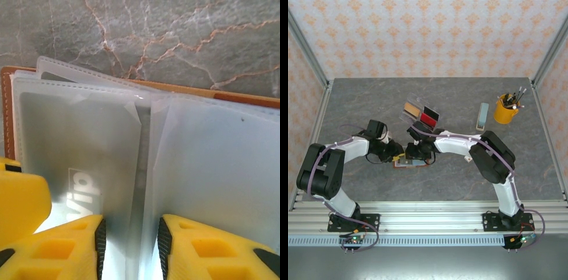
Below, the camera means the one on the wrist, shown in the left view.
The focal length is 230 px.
Move the jaws to point at the vip-printed card at (80, 192): how far each way in cm? Roughly is fine. Don't use digits.
two centimetres to the left, then one centimetre up

